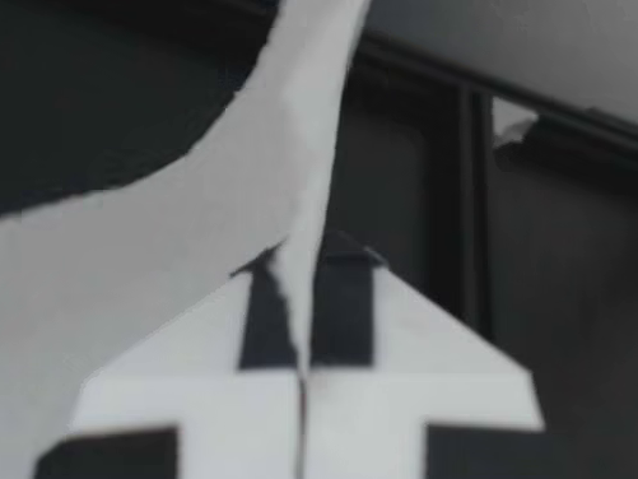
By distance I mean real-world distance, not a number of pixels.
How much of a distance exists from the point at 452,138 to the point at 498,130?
0.037m

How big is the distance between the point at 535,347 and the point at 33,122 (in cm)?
24.0

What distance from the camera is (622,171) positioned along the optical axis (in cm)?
46.5

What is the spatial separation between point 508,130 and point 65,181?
244 millimetres

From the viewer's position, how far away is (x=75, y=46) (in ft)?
1.282

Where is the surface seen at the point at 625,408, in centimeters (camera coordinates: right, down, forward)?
(13.3, 7.3, 35.1)

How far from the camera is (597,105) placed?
1.663ft

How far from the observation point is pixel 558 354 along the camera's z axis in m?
0.359

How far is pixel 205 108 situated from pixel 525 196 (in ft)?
0.556

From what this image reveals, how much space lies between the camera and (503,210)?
0.411 m

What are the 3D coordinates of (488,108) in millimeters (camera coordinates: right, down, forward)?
(93, -72, 449)

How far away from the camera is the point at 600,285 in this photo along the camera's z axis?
398 mm

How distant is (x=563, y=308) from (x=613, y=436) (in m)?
0.065

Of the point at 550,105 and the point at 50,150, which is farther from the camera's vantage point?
the point at 550,105

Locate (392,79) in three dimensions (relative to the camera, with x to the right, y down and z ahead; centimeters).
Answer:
(4.0, -8.7, 44.3)

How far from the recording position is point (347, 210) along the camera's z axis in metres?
0.375

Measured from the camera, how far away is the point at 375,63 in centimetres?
44.4

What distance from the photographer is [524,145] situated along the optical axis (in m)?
0.454

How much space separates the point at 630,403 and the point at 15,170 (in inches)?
11.03
